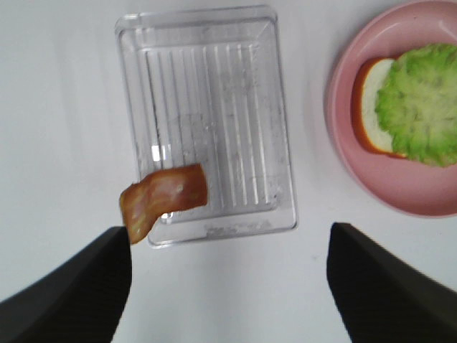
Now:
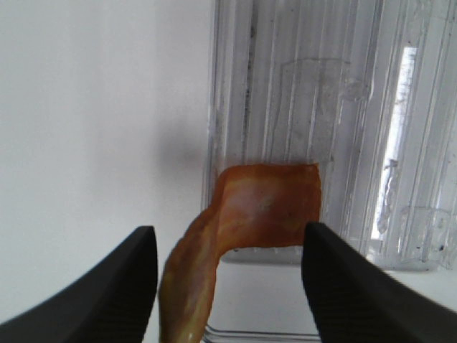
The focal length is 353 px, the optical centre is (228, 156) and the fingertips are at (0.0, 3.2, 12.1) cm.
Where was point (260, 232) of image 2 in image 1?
[178, 203]
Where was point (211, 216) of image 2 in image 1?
[142, 185]
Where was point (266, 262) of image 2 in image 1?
[186, 221]
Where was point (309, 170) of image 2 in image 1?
[197, 167]
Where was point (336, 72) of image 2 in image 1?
[198, 119]
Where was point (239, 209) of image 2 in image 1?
[164, 193]
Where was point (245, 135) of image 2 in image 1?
[160, 157]
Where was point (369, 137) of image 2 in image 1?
[221, 146]
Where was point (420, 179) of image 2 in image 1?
[253, 162]
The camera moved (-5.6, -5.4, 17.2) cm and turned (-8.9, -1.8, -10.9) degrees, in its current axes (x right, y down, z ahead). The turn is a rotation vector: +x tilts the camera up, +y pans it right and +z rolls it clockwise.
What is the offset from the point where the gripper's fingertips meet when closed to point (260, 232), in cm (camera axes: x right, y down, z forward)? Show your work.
Same point in image 1: (178, 203)
Lens distortion: small
Corrected for the turn = (178, 203) rotated by (8.9, 1.8, 10.9) degrees = (187, 139)
Parallax in y = 139 − 232 = -93 px
Pixels from centre = 139 − 156 = -17 px
Depth = (focal length × move down − pixels from centre × move ahead) / parallax = (353 × (-5.4) − (-17) × 17.2) / (-93) = (-1906.2 − (-292.4)) / (-93) = -1613.8 / (-93) = 17.4 cm
Right of the camera = (x − centre x) × depth / focal length = (260 − 228) × 17.4 / 353 = 1.6 cm
Down from the camera = (y − centre y) × depth / focal length = (232 − 156) × 17.4 / 353 = 3.7 cm
Offset = (right, down, depth) − fingertips = (1.6, 3.7, 17.4) − (0.0, 3.2, 12.1) = (1.6, 0.5, 5.3) cm
Between the fingers? no
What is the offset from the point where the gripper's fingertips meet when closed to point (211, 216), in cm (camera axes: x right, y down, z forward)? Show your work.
Same point in image 1: (142, 185)
Lens distortion: small
Corrected for the turn = (142, 185) rotated by (8.9, 1.8, 10.9) degrees = (155, 115)
Parallax in y = 115 − 216 = -101 px
Pixels from centre = 115 − 156 = -41 px
Depth = (focal length × move down − pixels from centre × move ahead) / parallax = (353 × (-5.4) − (-41) × 17.2) / (-101) = (-1906.2 − (-705.2)) / (-101) = -1201 / (-101) = 11.9 cm
Right of the camera = (x − centre x) × depth / focal length = (211 − 228) × 11.9 / 353 = -0.6 cm
Down from the camera = (y − centre y) × depth / focal length = (216 − 156) × 11.9 / 353 = 2.0 cm
Offset = (right, down, depth) − fingertips = (-0.6, 2.0, 11.9) − (0.0, 3.2, 12.1) = (-0.6, -1.2, -0.2) cm
Between the fingers? maybe
